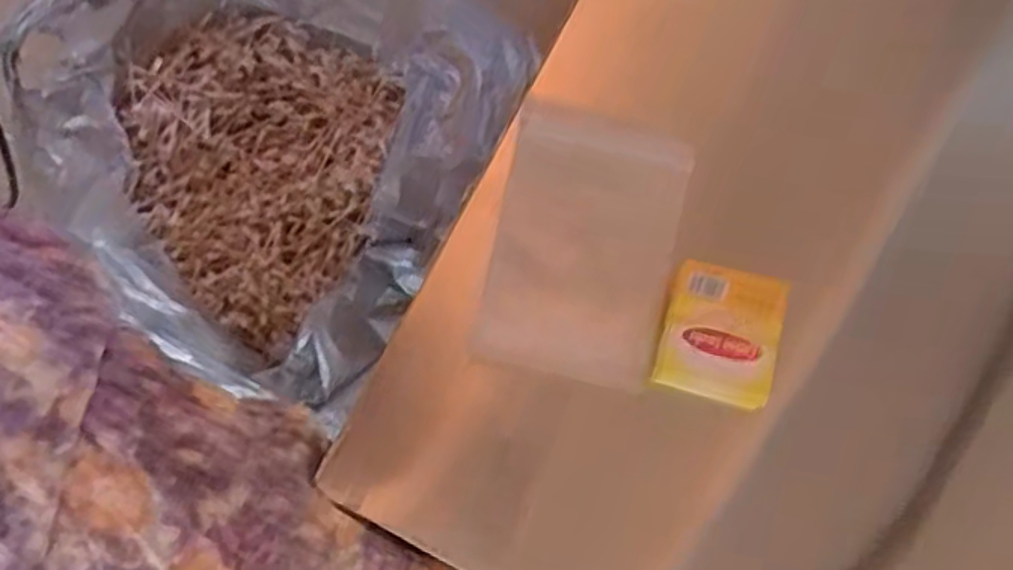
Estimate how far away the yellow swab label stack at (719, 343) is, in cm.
31.5
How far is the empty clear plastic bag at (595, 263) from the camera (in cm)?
33.4
